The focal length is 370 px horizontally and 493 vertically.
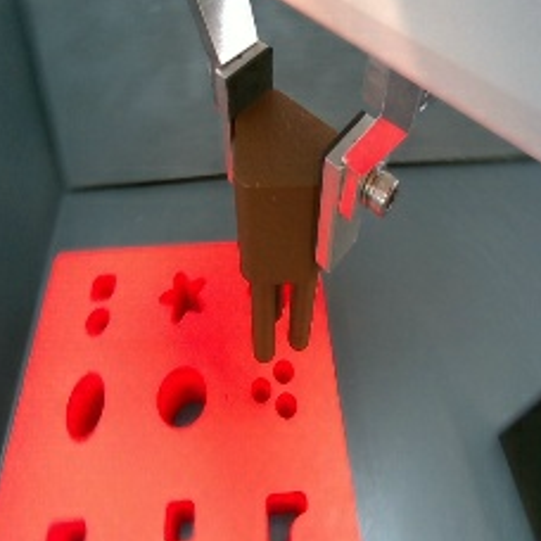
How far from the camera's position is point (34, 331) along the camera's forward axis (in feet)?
1.129

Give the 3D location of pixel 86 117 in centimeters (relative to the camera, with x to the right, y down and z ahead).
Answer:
(-20.4, -12.8, 41.0)

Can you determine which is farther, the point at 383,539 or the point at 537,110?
the point at 383,539

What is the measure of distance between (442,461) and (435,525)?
0.039 meters

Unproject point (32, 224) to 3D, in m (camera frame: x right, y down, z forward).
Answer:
(-0.240, -0.035, 0.368)

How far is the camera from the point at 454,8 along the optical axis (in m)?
0.065

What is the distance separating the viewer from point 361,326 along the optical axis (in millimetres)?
352

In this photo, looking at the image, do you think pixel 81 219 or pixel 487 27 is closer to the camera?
pixel 487 27

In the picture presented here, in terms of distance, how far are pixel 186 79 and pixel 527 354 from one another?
0.405 metres

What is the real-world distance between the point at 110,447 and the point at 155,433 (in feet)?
0.099

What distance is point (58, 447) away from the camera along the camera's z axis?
0.803 feet

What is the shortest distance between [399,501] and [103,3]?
1.476ft

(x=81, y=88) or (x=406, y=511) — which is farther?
(x=81, y=88)

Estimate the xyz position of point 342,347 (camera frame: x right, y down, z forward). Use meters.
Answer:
(0.067, 0.053, 0.341)

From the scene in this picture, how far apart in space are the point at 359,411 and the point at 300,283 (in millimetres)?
196

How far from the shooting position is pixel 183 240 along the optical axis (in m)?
0.396

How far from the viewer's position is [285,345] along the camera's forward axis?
11.16 inches

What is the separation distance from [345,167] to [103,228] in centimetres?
35.7

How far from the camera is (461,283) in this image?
377 millimetres

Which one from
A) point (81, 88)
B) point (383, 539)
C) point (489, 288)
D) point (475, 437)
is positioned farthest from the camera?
point (81, 88)

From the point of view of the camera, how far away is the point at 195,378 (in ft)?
0.926

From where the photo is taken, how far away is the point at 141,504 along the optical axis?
9.05 inches

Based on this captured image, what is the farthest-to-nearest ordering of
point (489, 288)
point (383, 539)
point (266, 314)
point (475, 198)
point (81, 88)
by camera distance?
point (475, 198) > point (81, 88) > point (489, 288) > point (383, 539) > point (266, 314)
